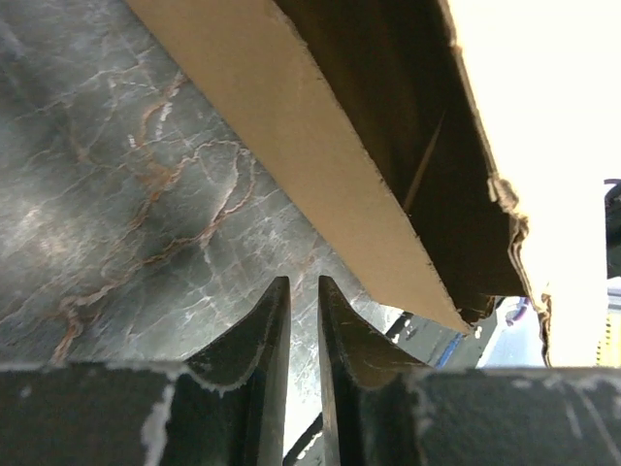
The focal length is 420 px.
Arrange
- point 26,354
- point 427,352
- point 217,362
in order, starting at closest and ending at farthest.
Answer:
point 217,362 → point 26,354 → point 427,352

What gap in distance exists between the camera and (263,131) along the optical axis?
14.2 centimetres

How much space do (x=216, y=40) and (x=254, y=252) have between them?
81 millimetres

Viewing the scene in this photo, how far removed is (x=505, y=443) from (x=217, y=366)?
54 mm

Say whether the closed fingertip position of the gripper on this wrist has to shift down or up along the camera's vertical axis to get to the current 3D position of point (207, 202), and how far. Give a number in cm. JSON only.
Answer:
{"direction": "up", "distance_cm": 3.0}

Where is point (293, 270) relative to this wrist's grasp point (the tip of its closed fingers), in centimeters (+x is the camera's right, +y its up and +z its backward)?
(-0.5, 0.2, -3.8)

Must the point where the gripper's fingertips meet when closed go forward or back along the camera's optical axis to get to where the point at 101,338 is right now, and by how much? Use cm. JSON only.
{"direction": "back", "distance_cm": 2.7}

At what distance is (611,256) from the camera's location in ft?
1.173

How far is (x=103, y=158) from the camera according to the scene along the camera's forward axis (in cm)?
12.1

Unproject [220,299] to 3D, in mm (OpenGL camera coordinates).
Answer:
(-33, -25, -156)

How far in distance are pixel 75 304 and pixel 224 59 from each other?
8.1 cm

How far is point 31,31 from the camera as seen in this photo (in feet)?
0.346

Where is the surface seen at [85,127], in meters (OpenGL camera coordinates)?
(-0.063, 0.030, -0.117)

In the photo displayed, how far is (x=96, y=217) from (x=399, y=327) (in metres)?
0.199

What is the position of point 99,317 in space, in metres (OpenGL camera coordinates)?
(-0.062, -0.025, -0.122)

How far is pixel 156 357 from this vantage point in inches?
5.36

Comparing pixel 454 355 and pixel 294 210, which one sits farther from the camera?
pixel 454 355

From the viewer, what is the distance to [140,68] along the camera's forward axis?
12.8 cm

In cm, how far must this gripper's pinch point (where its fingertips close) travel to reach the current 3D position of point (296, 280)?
4.0

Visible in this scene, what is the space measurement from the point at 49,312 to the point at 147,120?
0.063 m

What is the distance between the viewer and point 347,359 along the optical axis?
0.252 feet

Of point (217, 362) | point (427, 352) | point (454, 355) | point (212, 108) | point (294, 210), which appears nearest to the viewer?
point (217, 362)

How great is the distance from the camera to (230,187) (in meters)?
0.157

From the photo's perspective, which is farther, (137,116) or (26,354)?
(137,116)

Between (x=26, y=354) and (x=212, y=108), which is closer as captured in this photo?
(x=26, y=354)

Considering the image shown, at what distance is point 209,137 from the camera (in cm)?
14.9
